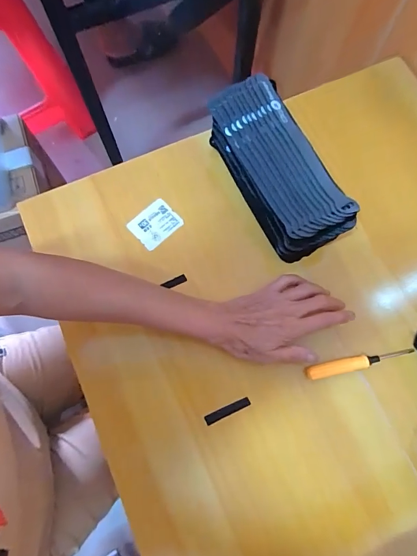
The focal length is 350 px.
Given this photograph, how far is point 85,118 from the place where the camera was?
1063mm

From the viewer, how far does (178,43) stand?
1.097 meters

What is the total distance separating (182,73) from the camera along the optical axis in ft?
3.911

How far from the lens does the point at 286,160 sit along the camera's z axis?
398mm

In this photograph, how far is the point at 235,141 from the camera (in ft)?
1.359

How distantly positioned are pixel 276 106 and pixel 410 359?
33.4 centimetres

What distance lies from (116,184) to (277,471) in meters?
0.415

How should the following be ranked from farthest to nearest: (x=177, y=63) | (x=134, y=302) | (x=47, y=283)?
(x=177, y=63) → (x=134, y=302) → (x=47, y=283)

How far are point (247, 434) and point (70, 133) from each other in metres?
1.143

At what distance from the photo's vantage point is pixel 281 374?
0.426 meters

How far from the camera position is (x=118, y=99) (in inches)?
50.72

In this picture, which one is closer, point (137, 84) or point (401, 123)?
point (401, 123)

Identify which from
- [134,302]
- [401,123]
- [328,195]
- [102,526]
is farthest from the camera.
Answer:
[102,526]

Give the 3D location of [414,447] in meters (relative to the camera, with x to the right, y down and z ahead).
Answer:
(0.230, 0.189, 0.393)

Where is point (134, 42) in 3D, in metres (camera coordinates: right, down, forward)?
(-0.235, -0.746, 1.117)

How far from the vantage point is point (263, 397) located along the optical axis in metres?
0.420

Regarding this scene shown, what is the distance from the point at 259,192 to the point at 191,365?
0.761 feet

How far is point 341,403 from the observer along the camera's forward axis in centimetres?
40.9

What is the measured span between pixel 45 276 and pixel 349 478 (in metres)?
0.378

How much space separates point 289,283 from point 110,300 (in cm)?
20.5

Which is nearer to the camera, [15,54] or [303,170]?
[303,170]

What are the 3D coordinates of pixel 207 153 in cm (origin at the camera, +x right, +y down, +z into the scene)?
(-0.2, -18.2, 51.6)

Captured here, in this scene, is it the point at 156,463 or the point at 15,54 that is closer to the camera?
the point at 156,463
